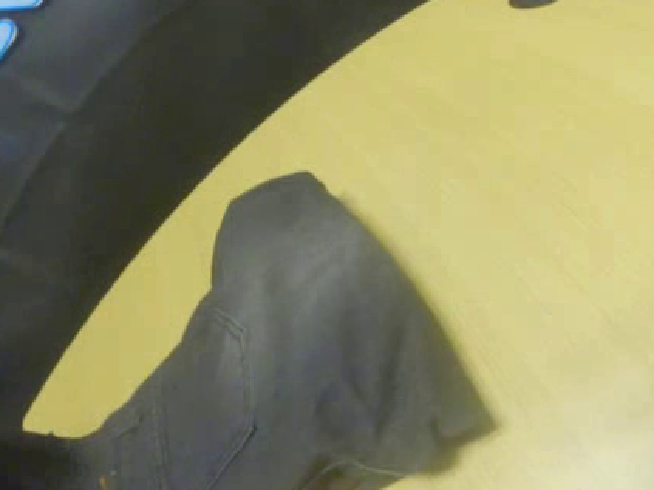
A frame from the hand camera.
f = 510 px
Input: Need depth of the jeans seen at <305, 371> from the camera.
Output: Approximately 0.236 meters.
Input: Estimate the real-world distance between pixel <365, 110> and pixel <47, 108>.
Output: Approximately 0.545 meters.
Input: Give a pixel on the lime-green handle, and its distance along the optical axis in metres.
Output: Not visible.
